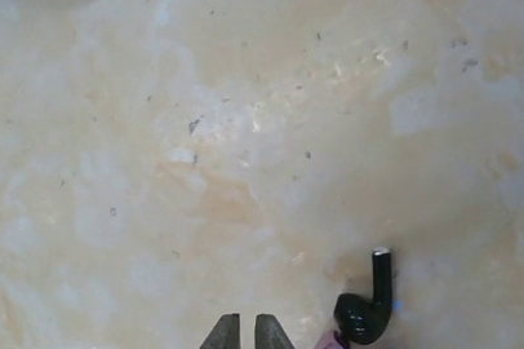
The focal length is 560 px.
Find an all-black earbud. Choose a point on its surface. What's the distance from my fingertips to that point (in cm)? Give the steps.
Where the fingertips would meet: at (248, 326), depth ≈ 14.9 cm
All-black earbud: at (360, 313), depth ≈ 18.4 cm
Forward = object depth - fingertip depth = 18.4 - 14.9 = 3.5 cm
Right of the fingertips ≈ 3.6 cm
Down from the fingertips ≈ 0.1 cm
Total distance = √(forward² + right² + down²) = √(3.5² + 3.6² + 0.1²) = 5.0 cm
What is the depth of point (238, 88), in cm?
18.1
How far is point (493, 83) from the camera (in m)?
0.160
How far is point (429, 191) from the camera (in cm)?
17.3
